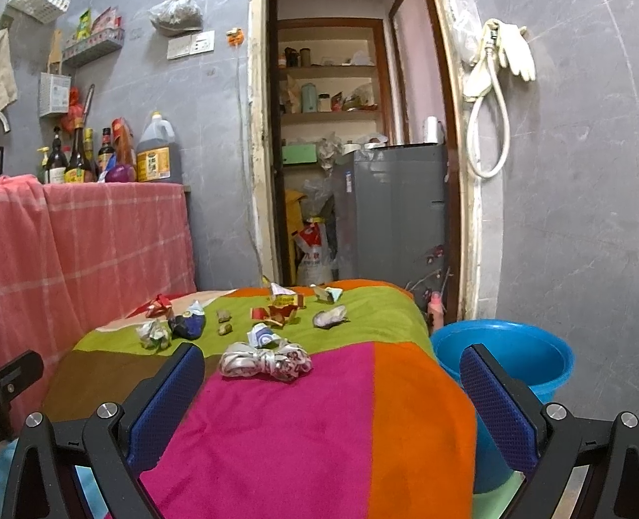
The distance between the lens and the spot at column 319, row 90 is 205.9 centimetres.
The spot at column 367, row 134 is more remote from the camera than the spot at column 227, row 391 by 188.6 centimetres.
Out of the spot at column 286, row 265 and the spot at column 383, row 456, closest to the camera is the spot at column 383, row 456.
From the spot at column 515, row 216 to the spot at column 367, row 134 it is 154.3 centimetres.
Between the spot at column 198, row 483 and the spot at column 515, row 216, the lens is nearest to the spot at column 198, row 483.
